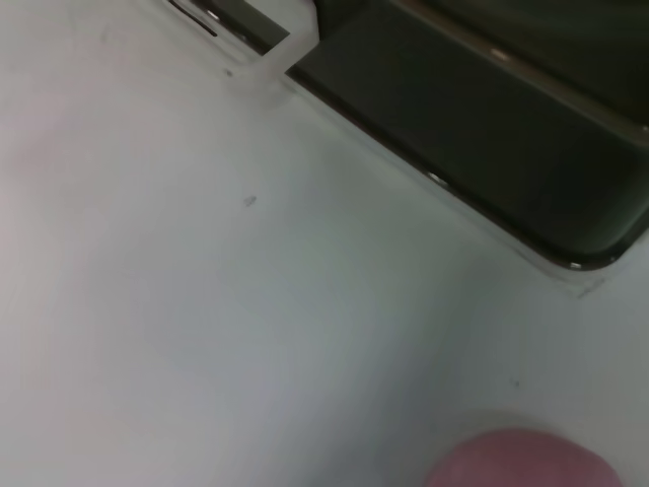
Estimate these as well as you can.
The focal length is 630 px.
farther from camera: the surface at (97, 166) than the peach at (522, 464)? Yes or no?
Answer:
Yes
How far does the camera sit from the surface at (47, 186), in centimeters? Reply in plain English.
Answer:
The camera is 27.3 cm from the surface at (47, 186).
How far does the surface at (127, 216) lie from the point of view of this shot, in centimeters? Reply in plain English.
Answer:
26.7 cm, roughly.
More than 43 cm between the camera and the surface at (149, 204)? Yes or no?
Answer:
No
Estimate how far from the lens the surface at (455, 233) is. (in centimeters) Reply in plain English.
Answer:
The surface at (455, 233) sits about 25.3 cm away.
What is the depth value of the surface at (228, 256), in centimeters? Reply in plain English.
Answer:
25.9 cm.
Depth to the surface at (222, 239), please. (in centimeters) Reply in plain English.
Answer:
The depth is 26.1 cm.
